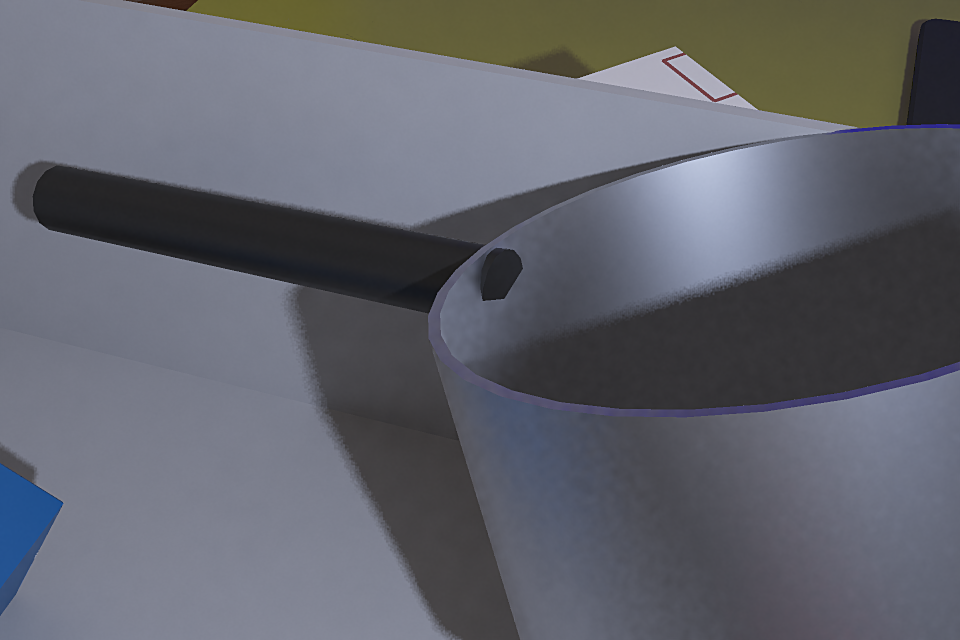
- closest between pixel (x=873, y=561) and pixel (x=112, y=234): pixel (x=873, y=561)
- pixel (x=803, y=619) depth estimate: 278mm
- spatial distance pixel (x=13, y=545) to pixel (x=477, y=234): 176mm
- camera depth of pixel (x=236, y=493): 529mm
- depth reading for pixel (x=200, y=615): 488mm
